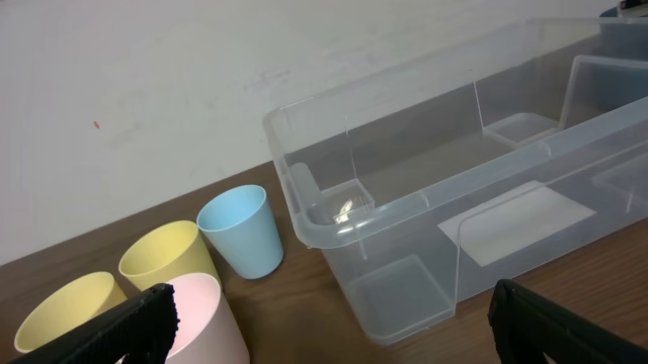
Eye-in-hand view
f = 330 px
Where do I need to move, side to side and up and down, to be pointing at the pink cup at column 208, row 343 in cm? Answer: Left by 7.8 centimeters and down by 12.0 centimeters.
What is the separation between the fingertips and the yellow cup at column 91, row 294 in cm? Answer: Approximately 31.4 centimeters.
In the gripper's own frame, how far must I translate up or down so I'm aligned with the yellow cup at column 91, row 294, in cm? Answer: Down by 15.8 centimeters.
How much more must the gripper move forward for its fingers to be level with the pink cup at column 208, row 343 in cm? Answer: Approximately 7.7 centimeters.
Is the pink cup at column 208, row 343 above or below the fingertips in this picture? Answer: Below.
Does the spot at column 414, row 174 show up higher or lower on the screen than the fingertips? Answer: Higher.
